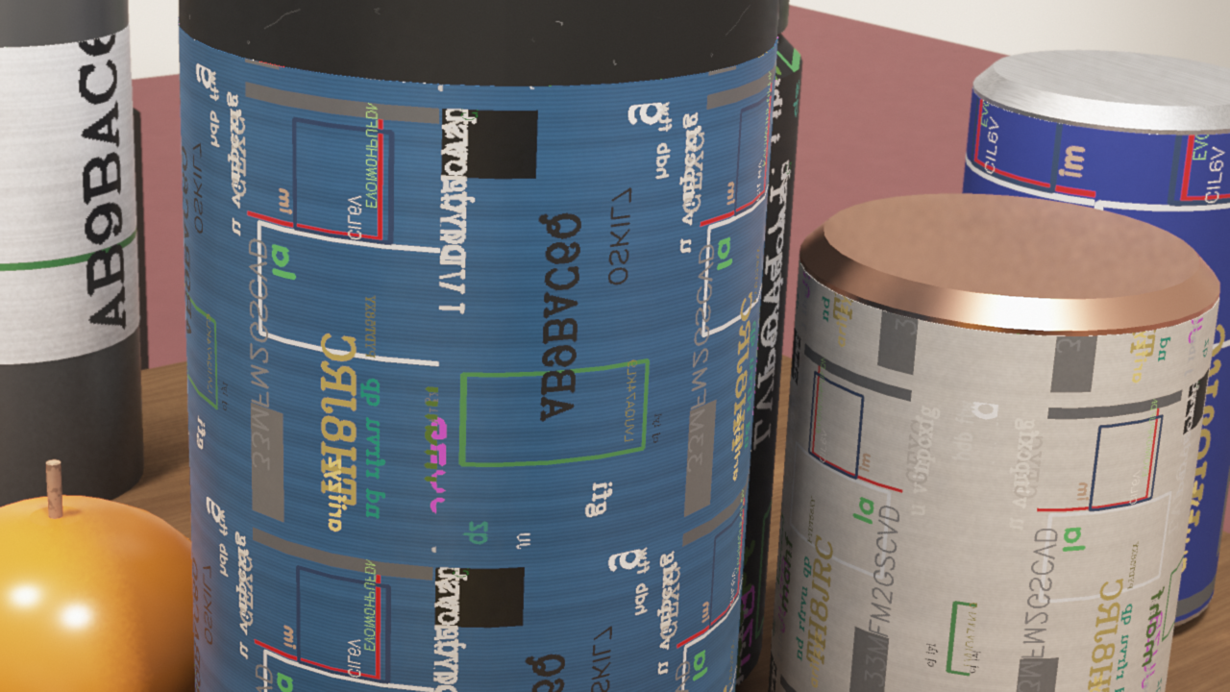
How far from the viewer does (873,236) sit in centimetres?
38.2

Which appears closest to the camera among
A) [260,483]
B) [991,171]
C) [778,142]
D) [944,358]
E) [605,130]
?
[605,130]

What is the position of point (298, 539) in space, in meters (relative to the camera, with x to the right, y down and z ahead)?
(-0.045, 0.027, 0.304)

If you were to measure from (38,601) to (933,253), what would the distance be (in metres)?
0.16

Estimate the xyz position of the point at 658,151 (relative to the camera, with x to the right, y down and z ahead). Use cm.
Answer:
(0.6, -2.6, 28.8)

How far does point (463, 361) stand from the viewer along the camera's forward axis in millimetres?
289

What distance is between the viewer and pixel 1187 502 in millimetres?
380

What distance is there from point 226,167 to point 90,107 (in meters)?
0.21

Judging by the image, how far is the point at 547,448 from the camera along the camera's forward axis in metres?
0.29

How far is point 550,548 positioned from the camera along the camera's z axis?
300 millimetres

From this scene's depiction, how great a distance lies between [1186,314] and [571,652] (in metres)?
0.12

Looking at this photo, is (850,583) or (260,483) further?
(850,583)

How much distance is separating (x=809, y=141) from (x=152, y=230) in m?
1.63

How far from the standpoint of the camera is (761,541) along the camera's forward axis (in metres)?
0.44

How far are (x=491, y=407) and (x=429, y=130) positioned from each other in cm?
3.9

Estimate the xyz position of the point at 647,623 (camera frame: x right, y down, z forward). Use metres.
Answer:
(0.005, 0.040, 0.313)

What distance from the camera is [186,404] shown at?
23.43 inches

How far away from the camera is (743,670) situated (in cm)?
44.1

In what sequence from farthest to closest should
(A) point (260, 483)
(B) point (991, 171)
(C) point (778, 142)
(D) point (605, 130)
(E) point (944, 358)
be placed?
1. (B) point (991, 171)
2. (C) point (778, 142)
3. (E) point (944, 358)
4. (A) point (260, 483)
5. (D) point (605, 130)

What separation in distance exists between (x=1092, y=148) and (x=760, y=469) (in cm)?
9.6

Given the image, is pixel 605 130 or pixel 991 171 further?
pixel 991 171

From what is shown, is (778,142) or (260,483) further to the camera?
(778,142)

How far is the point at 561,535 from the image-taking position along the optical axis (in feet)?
0.98
